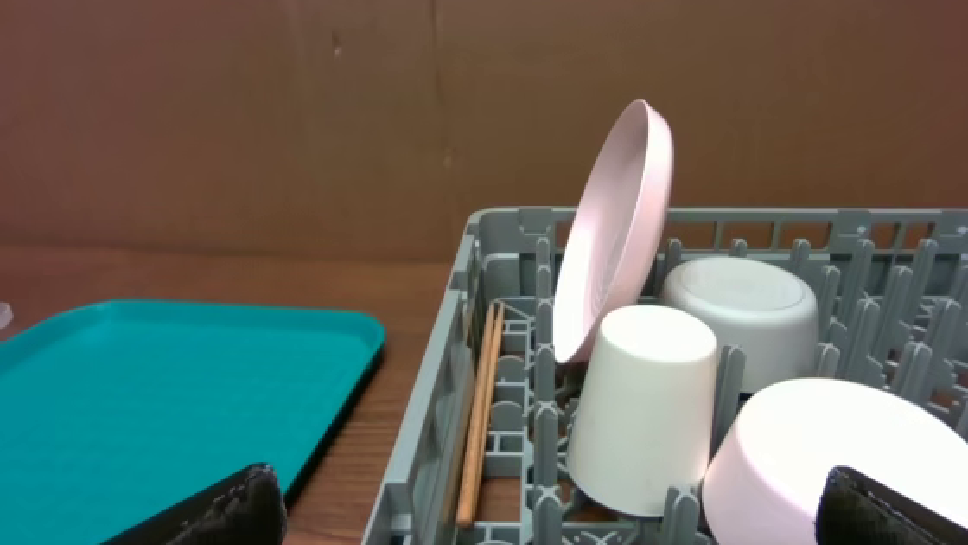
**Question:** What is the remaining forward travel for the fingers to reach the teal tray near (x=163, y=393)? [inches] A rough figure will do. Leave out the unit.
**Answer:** 11

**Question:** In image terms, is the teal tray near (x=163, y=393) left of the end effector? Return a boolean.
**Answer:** true

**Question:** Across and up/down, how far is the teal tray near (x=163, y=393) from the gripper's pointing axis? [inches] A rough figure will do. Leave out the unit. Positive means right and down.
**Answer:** (-11, 7)

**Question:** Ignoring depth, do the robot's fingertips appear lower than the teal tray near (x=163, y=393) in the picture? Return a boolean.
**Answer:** true

